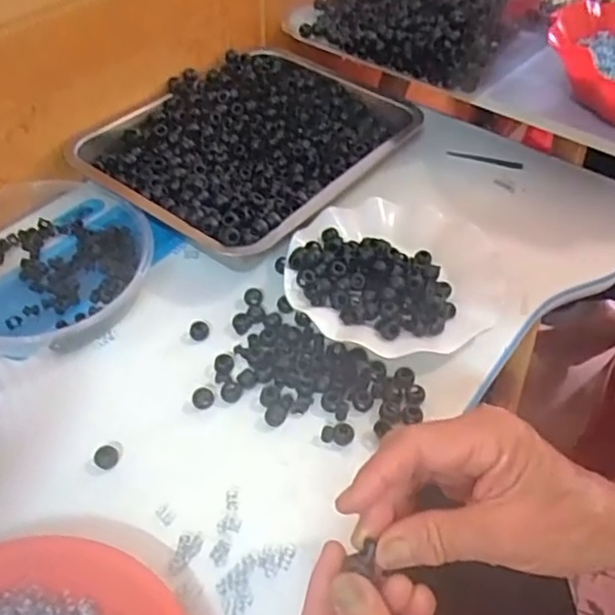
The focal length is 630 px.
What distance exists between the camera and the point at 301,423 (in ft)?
1.514

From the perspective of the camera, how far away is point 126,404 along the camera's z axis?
47.0 cm

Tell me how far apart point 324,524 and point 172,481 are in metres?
0.106

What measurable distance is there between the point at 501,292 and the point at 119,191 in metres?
0.347

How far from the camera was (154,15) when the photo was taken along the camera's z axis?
62.8cm

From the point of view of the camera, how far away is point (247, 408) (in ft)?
1.537

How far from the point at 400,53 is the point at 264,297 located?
30.2 centimetres

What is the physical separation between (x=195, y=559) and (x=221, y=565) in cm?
1.6

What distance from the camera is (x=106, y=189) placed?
573 mm

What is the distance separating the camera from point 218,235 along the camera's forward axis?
0.524 meters

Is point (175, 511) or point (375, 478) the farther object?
point (175, 511)

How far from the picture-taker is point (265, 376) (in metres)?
0.482

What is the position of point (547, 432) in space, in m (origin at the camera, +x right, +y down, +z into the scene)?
(0.503, 0.261, 1.326)

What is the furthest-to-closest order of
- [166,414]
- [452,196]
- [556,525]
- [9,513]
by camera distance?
1. [452,196]
2. [166,414]
3. [9,513]
4. [556,525]

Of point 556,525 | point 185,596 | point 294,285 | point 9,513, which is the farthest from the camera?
point 294,285

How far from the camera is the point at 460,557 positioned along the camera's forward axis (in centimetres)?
29.3

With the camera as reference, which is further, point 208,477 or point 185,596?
point 208,477

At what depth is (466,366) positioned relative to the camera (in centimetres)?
49.0

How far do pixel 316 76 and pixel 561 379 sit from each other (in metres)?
0.883

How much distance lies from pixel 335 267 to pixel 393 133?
221 millimetres

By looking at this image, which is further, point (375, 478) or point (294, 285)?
point (294, 285)

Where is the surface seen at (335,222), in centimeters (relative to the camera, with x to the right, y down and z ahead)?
(2.6, -7.8, 58.3)

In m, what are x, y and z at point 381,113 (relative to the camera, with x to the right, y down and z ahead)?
(0.081, -0.211, 0.688)
